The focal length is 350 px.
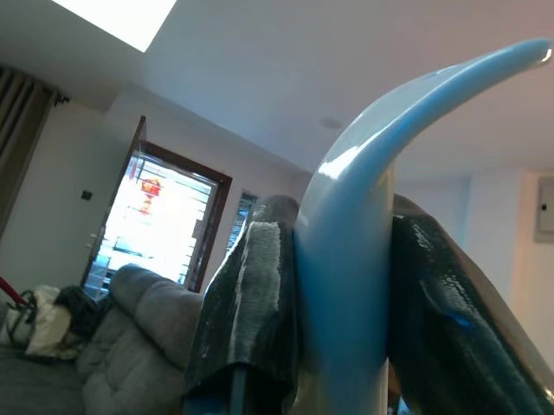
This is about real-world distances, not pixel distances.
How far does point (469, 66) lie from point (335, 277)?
0.145ft

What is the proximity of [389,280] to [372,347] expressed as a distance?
0.046 ft

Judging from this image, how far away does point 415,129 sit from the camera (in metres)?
0.062

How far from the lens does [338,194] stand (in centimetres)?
6.3

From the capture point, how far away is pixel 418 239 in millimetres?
64

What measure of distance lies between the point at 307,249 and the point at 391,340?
0.078 feet

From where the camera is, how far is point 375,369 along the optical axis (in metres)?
0.071

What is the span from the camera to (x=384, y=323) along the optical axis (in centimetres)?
6.9

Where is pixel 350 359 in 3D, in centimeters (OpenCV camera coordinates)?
(1.4, 3.1, 6.9)

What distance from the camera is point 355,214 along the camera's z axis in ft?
0.207

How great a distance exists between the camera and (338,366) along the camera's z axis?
69 millimetres

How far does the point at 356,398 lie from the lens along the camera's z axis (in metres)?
0.072

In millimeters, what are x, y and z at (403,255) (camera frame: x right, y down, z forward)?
(23, 10, 64)

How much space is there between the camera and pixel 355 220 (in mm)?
63

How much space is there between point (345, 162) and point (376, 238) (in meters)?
0.015

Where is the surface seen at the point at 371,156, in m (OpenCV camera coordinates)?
(0.016, -0.008, 0.062)
